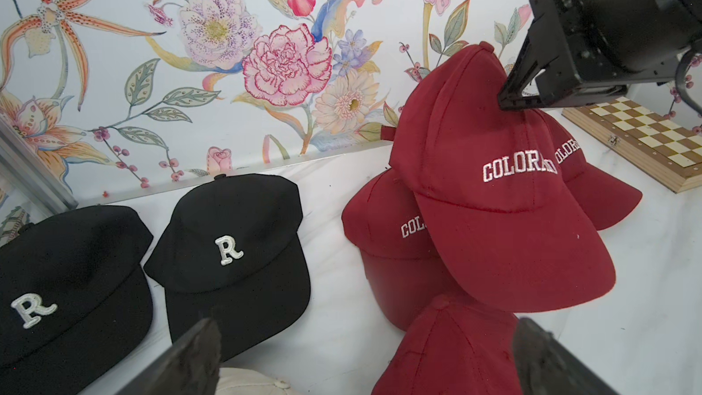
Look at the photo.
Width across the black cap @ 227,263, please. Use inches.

7.9in.

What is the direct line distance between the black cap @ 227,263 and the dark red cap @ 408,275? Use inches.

8.5in.

